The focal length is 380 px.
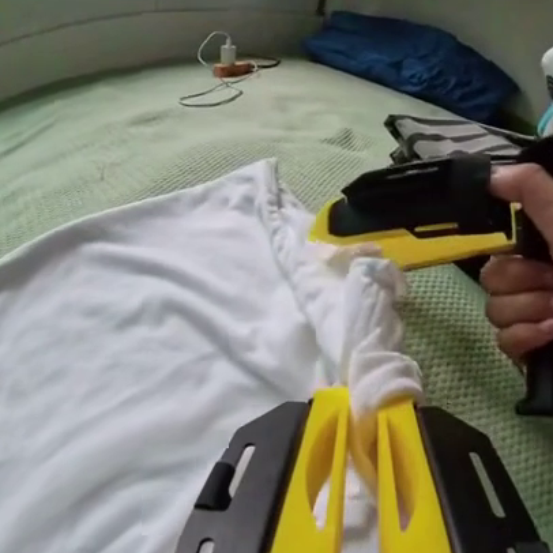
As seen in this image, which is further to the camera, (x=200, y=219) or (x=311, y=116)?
(x=311, y=116)

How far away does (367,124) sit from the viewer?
79.7 cm

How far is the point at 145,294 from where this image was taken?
0.34 metres

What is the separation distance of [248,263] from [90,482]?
225mm

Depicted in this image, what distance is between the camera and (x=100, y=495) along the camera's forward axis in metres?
0.20

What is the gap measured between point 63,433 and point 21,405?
0.05 meters

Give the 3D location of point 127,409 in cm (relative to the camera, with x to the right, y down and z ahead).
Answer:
(-10.5, 8.2, 24.6)

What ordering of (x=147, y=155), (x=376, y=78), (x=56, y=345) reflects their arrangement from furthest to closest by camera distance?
(x=376, y=78)
(x=147, y=155)
(x=56, y=345)

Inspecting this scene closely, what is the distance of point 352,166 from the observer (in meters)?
0.57

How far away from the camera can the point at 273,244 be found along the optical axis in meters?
0.38

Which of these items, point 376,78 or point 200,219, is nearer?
point 200,219

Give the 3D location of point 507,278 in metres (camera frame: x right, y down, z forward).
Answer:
(0.120, -0.006, 0.183)

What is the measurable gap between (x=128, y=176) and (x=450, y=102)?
3.285 feet

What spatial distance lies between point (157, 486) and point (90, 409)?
0.260 ft

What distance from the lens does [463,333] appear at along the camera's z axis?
0.31m

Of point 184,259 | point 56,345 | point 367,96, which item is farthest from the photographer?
point 367,96

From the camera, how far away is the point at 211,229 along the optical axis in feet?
1.36

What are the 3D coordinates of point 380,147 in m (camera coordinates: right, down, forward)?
(0.170, -0.235, 0.671)

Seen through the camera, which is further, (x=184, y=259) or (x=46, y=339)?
(x=184, y=259)

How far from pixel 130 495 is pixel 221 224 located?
286 mm

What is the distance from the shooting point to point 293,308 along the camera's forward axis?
30.5 cm

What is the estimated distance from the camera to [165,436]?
230 mm

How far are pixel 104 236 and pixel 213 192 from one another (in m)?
0.14
